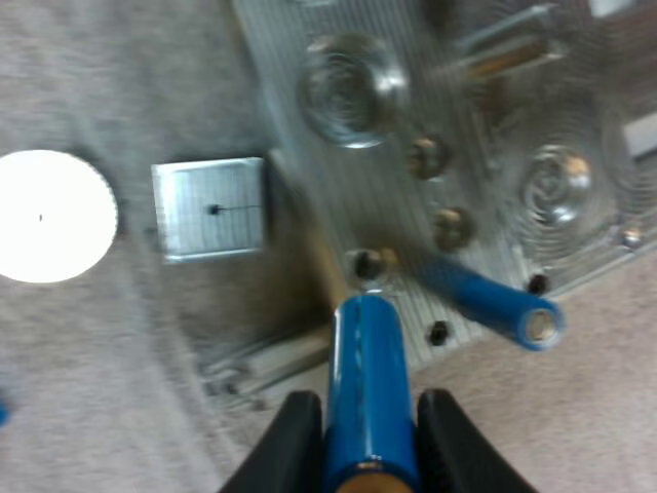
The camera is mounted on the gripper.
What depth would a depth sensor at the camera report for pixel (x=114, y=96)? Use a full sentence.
The camera is separated from pixel (x=114, y=96) by 10.3 in.

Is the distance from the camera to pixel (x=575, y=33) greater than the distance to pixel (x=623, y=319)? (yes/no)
no

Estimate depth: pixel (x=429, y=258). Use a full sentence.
The depth of pixel (x=429, y=258) is 9.7 in.

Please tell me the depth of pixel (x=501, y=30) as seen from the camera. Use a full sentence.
From where the picture was taken, pixel (x=501, y=30) is about 8.6 in away.

